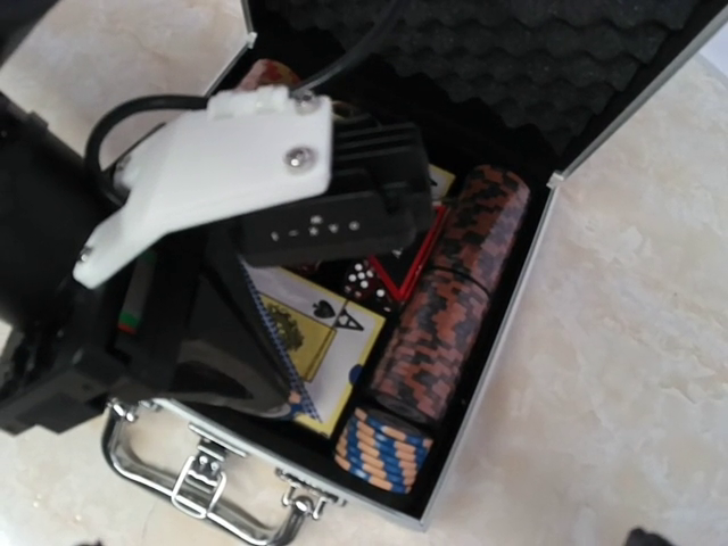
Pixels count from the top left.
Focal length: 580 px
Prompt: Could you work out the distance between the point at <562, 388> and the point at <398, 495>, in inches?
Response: 4.7

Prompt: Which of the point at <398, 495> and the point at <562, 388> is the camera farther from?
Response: point at <562, 388>

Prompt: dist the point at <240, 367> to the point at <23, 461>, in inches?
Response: 6.1

